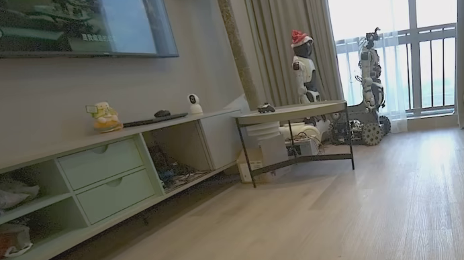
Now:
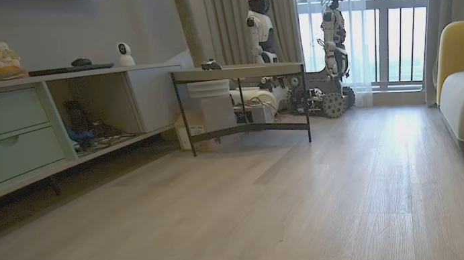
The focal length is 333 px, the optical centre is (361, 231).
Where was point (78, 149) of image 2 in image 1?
[164, 186]
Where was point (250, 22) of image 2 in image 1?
[295, 66]
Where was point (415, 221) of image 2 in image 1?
[456, 236]
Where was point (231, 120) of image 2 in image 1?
[283, 154]
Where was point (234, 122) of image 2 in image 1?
[286, 156]
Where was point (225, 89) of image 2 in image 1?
[277, 126]
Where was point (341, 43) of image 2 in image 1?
[377, 78]
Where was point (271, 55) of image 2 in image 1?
[314, 94]
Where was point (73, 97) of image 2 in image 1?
[155, 142]
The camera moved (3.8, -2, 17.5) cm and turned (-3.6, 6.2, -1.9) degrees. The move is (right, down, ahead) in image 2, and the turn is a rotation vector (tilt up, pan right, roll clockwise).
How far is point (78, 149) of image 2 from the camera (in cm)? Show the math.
Match in image 1: (164, 186)
Lens distortion: too large to triangulate
Depth ≈ 154.3 cm
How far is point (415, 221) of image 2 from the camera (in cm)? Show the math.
Match in image 1: (456, 236)
Lens distortion: small
Without the rotation = (456, 236) rotated by (3.6, -6.2, 1.9) degrees = (418, 218)
Disparity in x = 418 − 415 = 3 px, too small to triangulate
Depth ≈ 112.7 cm
